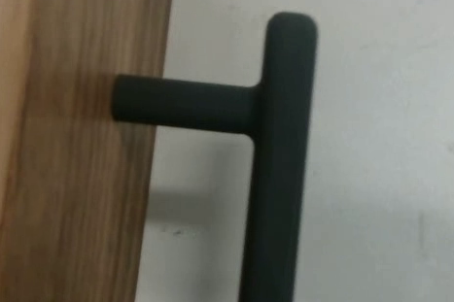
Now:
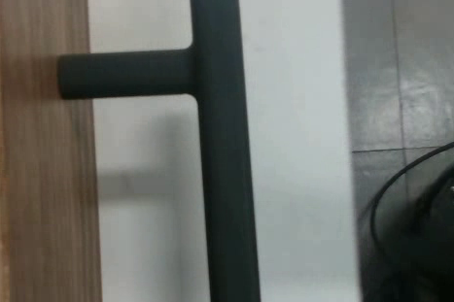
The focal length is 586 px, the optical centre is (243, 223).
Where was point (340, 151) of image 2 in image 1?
out of view
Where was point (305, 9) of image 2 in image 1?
out of view
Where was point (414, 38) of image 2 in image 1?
out of view
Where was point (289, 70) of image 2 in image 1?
out of view
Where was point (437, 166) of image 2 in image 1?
out of view
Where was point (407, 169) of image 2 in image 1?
out of view
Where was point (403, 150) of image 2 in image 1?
out of view
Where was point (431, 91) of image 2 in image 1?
out of view
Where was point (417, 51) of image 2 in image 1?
out of view
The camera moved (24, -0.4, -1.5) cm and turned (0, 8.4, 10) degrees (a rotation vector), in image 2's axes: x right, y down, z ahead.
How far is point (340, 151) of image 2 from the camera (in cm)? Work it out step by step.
In image 1: out of view, so can't triangulate
Depth: about 26.7 cm
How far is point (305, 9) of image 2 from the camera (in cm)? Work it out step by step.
In image 1: out of view, so can't triangulate
Depth: about 27.0 cm
